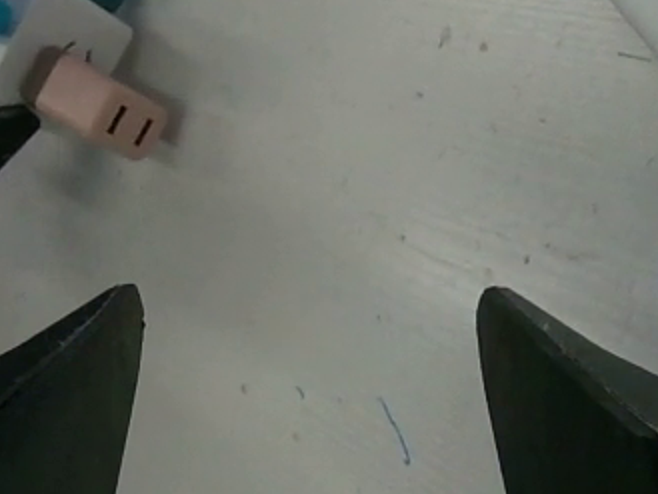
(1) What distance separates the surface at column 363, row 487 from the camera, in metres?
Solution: 0.286 metres
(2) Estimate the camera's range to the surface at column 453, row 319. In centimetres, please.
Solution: 25.8 centimetres
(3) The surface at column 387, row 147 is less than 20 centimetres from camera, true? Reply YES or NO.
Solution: NO
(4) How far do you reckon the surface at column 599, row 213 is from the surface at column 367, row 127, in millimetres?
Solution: 88 millimetres
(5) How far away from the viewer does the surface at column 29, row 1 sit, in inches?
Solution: 11.7 inches
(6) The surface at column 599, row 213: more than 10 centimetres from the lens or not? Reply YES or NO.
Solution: YES
